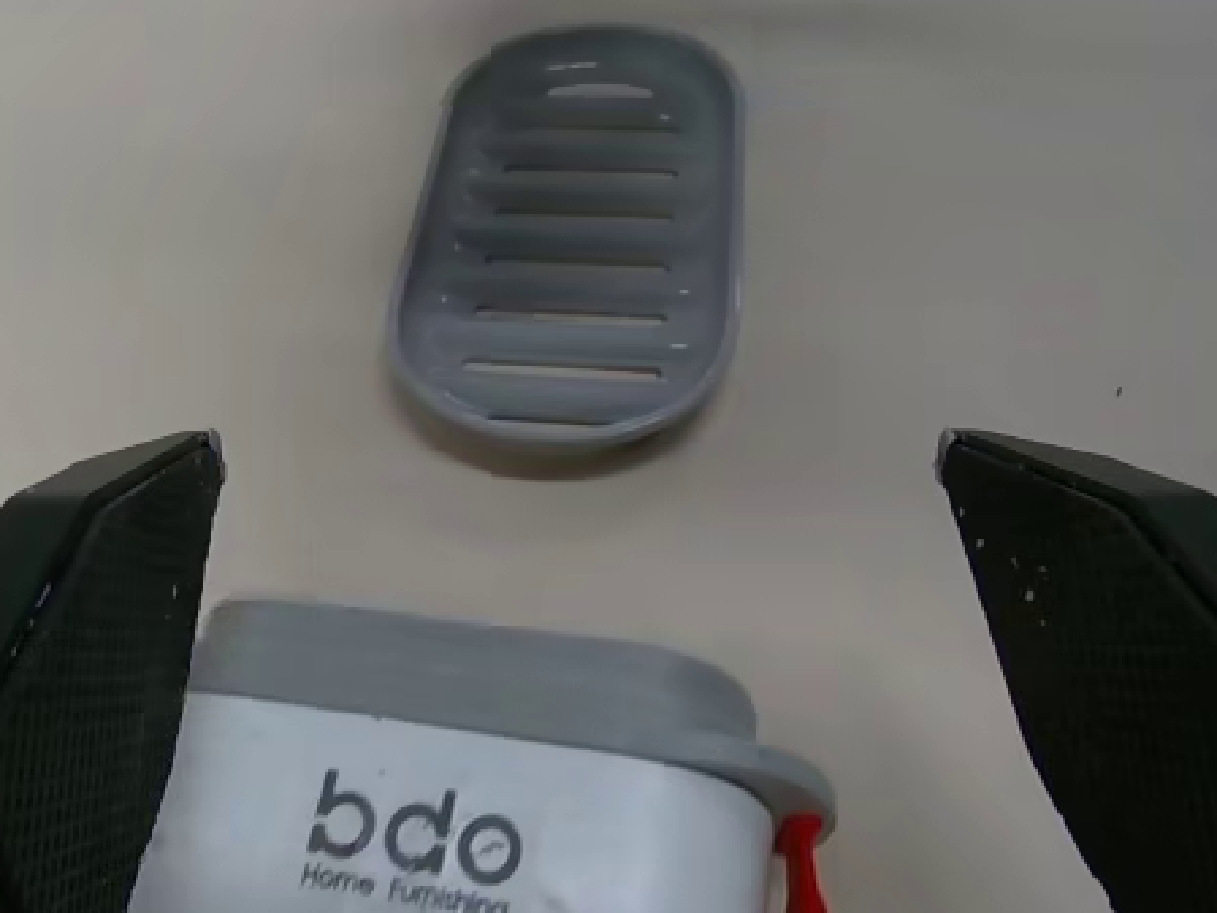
To pick up the slatted tray at (x=570, y=237), how wide is it across? Reply in plain English. Just about 57 mm.
What is the depth value of the slatted tray at (x=570, y=237)? Reply in plain English. The slatted tray at (x=570, y=237) sits about 184 mm away.
